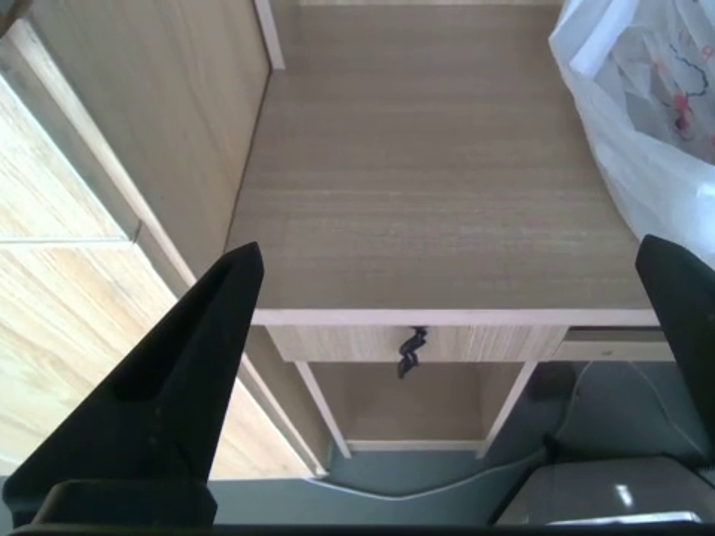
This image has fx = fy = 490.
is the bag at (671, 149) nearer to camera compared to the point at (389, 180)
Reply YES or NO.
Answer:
YES
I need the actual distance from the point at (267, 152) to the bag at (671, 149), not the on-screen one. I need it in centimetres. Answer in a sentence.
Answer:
Measured in 3D, the distance from the point at (267, 152) to the bag at (671, 149) is 36.3 cm.
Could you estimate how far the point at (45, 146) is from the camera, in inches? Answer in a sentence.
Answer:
Seen from the camera, the point at (45, 146) lies at a depth of 10.1 in.
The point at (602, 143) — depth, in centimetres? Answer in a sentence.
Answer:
Seen from the camera, the point at (602, 143) lies at a depth of 40.9 cm.
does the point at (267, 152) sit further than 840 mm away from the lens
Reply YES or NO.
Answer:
NO
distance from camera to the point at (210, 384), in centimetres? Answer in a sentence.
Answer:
From the viewpoint of this photo, the point at (210, 384) is 10.2 cm away.
